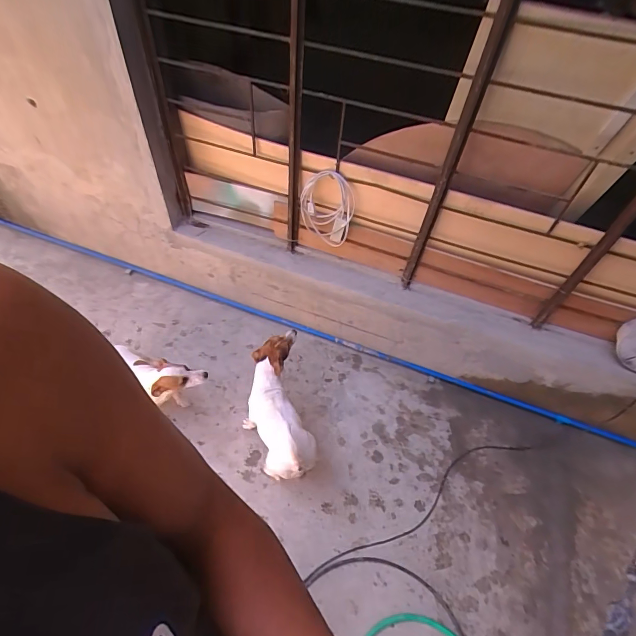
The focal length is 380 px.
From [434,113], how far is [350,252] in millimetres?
586

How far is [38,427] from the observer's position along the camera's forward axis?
6.53 inches

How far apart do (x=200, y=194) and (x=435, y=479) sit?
4.929ft

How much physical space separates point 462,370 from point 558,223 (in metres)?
0.721

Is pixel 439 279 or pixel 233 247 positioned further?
pixel 233 247

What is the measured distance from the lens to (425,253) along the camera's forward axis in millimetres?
1417

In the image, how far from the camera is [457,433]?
160.2 cm

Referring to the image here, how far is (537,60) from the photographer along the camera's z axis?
987 mm

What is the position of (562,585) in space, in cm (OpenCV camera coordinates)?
(82.2, 90.0, 127.7)

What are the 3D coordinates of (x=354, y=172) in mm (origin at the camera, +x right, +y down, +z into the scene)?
(126, -501, 1305)

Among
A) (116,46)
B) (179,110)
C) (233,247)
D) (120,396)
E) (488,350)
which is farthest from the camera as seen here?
(233,247)

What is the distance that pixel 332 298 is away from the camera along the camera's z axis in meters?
1.633

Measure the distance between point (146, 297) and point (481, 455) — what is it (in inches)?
68.96

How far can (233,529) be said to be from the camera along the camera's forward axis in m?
0.338

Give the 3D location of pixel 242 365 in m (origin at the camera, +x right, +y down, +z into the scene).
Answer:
(-0.345, 0.216, 1.736)

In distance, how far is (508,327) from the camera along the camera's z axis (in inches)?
57.10

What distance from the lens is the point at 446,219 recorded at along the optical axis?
1.301 metres

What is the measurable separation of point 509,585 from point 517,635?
130 millimetres

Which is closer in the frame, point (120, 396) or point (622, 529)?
point (120, 396)

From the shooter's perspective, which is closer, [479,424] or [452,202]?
[452,202]

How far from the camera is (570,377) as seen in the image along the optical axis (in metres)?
1.464

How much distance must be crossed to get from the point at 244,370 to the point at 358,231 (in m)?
0.784

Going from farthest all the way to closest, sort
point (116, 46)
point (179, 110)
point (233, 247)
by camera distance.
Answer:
point (233, 247) > point (179, 110) > point (116, 46)
